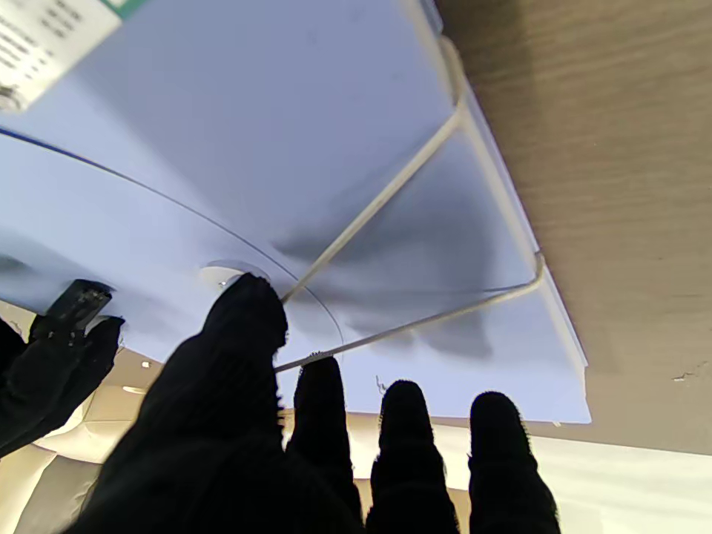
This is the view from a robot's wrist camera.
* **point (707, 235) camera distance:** 11.9 cm
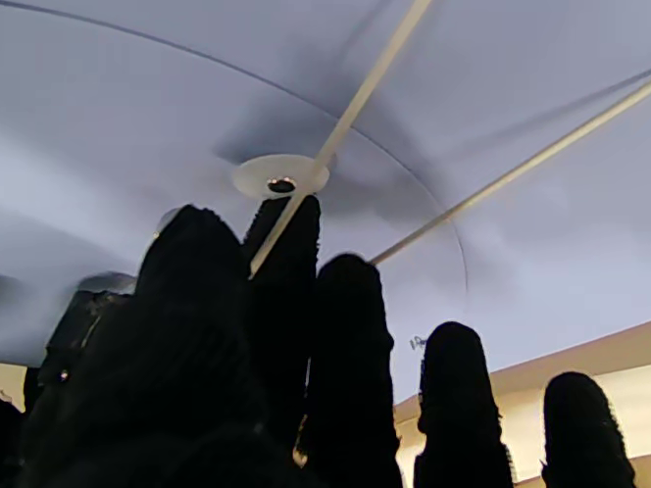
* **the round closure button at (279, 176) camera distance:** 12.8 cm
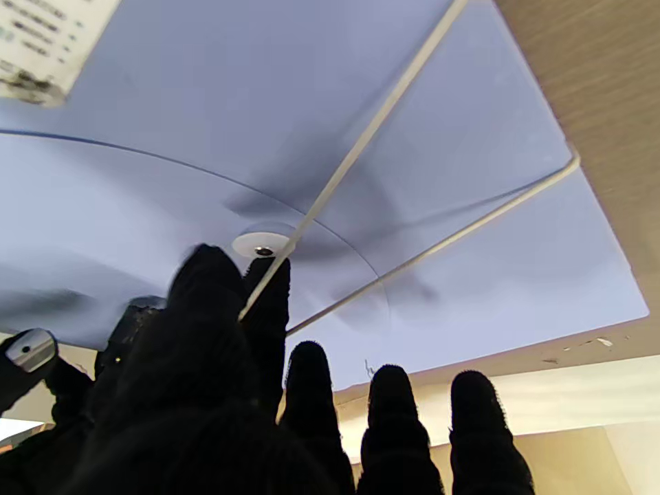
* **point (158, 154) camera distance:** 10.4 cm
